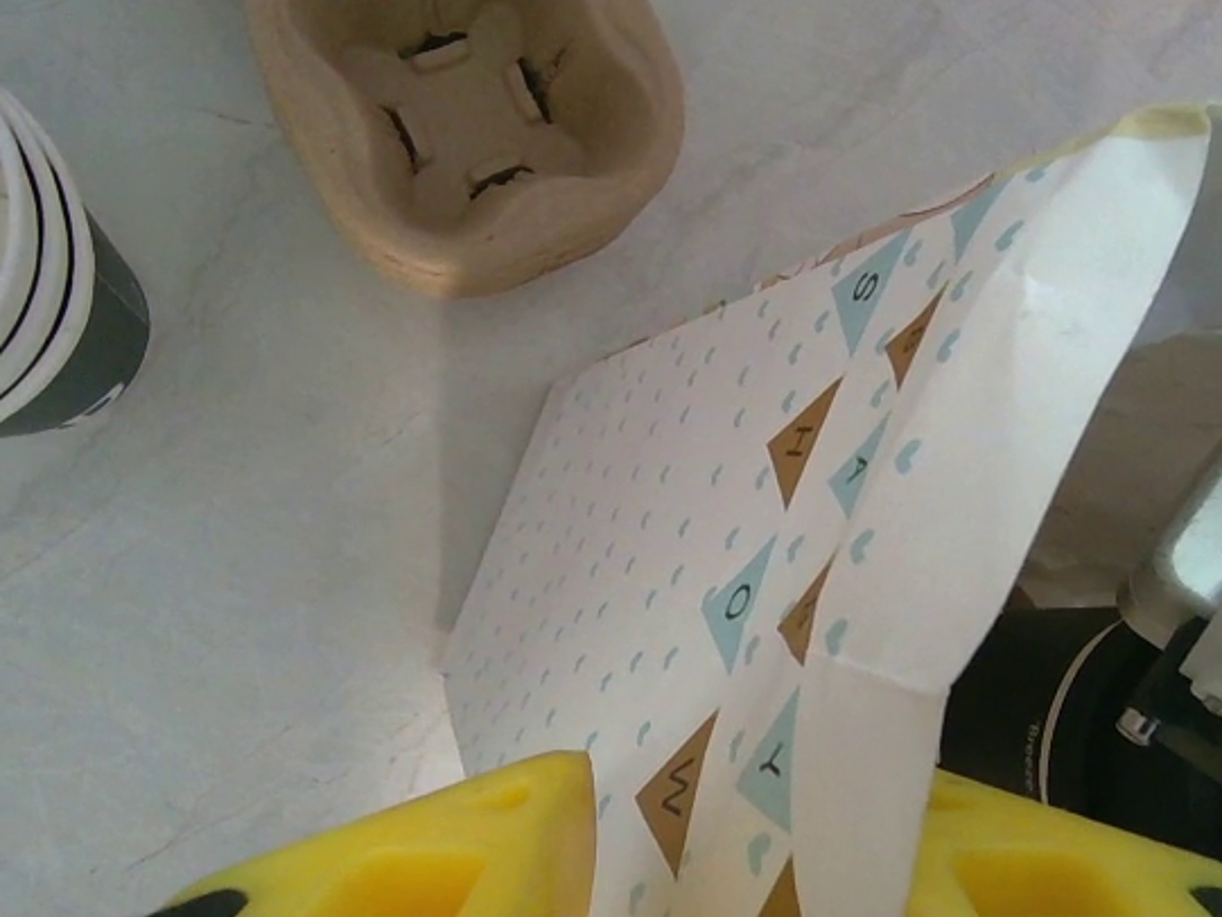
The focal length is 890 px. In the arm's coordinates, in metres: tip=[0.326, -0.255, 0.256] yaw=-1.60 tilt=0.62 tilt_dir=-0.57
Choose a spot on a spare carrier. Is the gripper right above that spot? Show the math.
Spare carrier: pixel (464, 89)
Where the gripper would land: (717, 799)
Gap right in the picture ≈ -0.013 m
Gap up in the picture ≈ 0.164 m
Picture right, in the arm's axes = (cos(yaw), sin(yaw)) = (cos(-1.60), sin(-1.60)) = (-0.029, -1.000)
Picture up, in the arm's axes = (-sin(yaw), cos(yaw)) = (1.000, -0.029)
Move = gap right × picture right + gap up × picture up = -0.013 × (-0.029, -1.000) + 0.164 × (1.000, -0.029) = (0.164, 0.008) m
New position = tip + move = (0.326, -0.255) + (0.164, 0.008) = (0.490, -0.247) m
Distance to move = √(0.164² + 0.008²) = 0.164 m
Lined up (within 0.02 m)? 0.164 ≥ 0.02, so no
